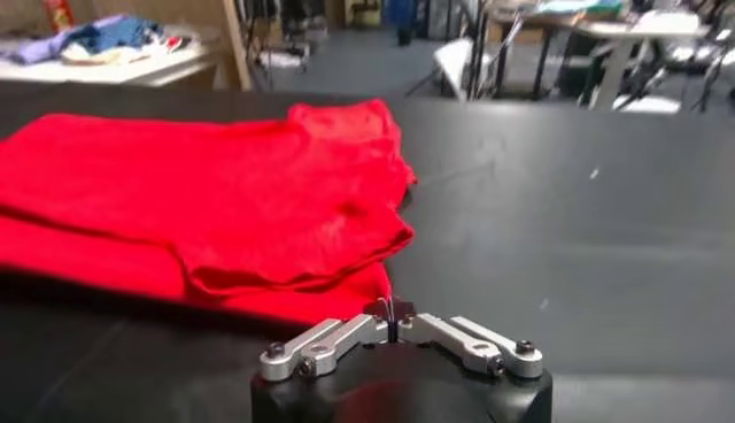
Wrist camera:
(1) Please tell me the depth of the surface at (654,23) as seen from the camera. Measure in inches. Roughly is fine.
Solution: roughly 49 in
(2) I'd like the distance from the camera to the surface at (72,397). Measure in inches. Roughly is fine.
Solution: roughly 8 in
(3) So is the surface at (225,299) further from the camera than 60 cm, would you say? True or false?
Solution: false
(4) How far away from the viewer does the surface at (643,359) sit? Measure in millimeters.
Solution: roughly 218 mm
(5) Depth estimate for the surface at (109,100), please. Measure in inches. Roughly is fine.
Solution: roughly 26 in
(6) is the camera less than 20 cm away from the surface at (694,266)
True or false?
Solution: false
